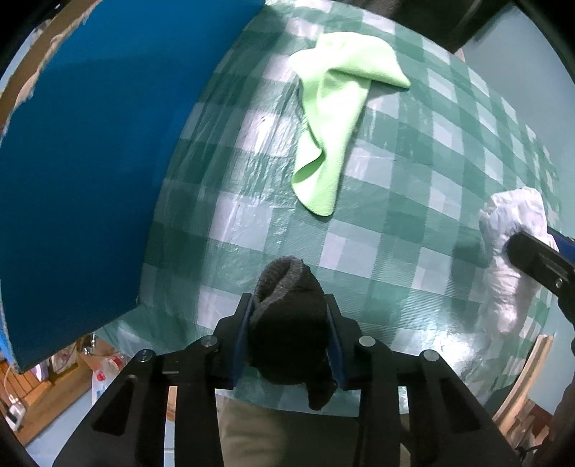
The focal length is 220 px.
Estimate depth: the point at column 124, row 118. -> roughly 6.7 cm
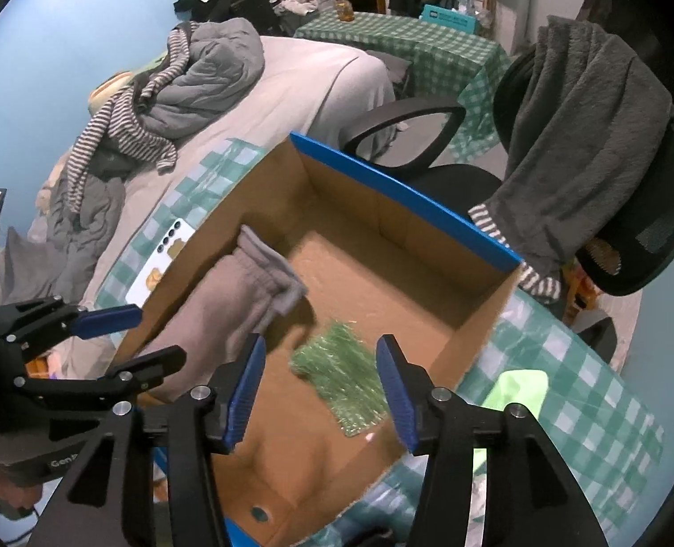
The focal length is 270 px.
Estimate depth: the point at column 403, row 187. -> roughly 18.9 cm
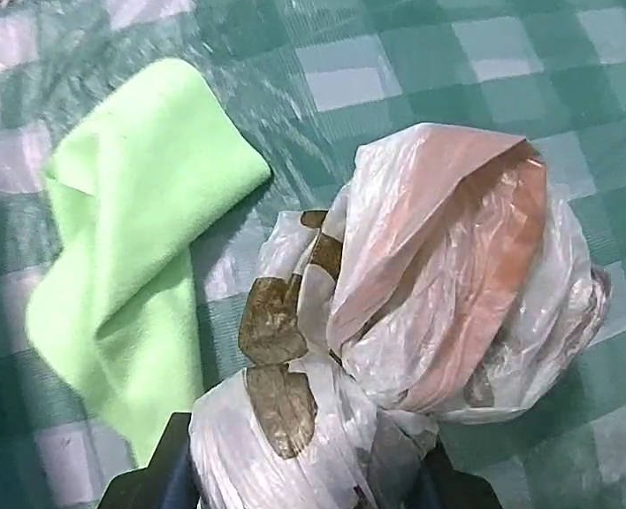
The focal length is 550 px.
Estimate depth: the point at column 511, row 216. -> roughly 9.7 cm
